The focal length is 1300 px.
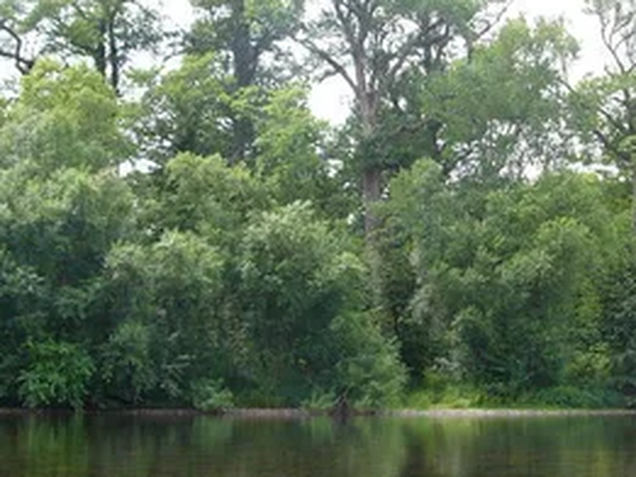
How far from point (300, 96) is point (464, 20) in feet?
31.1

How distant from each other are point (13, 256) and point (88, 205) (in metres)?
3.55

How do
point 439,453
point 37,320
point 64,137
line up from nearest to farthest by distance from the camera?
point 439,453
point 37,320
point 64,137

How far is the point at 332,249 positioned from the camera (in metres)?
56.1

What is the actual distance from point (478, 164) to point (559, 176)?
4328mm

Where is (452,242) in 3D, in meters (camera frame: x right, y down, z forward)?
(6.19, 0.18, 60.11)

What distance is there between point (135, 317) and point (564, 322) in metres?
20.1

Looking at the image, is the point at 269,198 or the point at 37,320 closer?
the point at 37,320

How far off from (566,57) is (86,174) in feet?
95.4

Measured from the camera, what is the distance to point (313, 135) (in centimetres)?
6736

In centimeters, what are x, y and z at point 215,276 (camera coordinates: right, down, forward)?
(-410, 151, 5376)

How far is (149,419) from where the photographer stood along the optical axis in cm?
4787

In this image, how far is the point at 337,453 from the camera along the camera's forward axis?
29.0m

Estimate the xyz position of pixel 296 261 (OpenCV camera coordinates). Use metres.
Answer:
(-0.88, 0.95, 54.49)

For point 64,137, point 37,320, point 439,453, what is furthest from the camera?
point 64,137

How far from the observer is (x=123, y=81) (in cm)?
8035

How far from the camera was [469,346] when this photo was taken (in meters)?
59.1

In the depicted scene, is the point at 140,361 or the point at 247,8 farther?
the point at 247,8

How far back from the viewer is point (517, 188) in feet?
207

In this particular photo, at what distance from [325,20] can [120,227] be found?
65.2 ft

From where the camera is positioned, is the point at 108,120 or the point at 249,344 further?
the point at 108,120

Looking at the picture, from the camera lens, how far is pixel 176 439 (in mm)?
34435

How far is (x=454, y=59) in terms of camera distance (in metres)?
66.9
